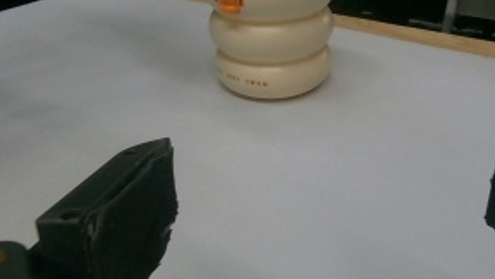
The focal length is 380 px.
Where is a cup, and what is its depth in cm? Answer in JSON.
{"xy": [270, 21], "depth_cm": 26.9}
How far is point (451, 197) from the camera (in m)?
0.219
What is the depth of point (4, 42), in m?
0.424
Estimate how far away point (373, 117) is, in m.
0.288
